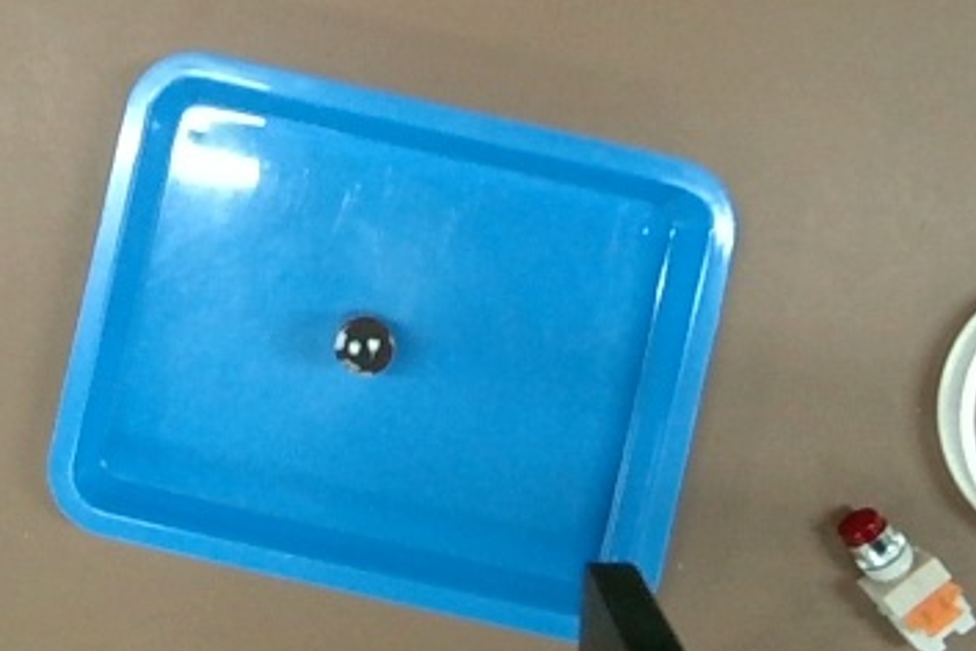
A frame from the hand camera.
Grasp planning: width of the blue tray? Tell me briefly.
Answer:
Best guess: 332mm.
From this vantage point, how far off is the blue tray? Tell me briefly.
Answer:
About 601mm from the camera.
